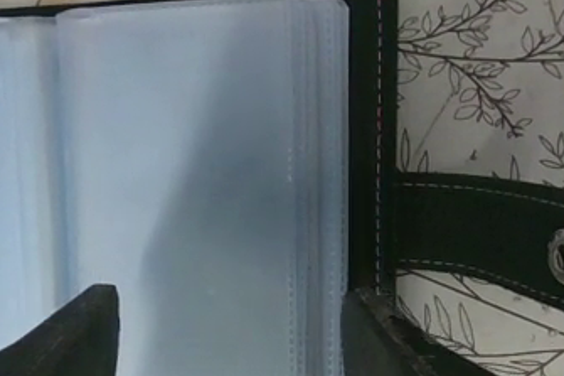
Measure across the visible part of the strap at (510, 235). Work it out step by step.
Real size ≈ 2.2 cm
Edges: (497, 284), (525, 182)
Size in pixels = √((525 - 497)² + (284 - 182)²) = 106 px
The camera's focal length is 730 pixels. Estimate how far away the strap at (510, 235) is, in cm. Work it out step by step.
Distance = focal length · real size / size in pixels = 730 · 2.2 / 106 = 15.2 cm
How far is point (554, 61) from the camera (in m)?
0.15
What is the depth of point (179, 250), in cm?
16.7
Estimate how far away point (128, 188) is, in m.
0.17
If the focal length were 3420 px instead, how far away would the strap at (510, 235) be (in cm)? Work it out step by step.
Distance = focal length · real size / size in pixels = 3420 · 2.2 / 106 = 71.0 cm
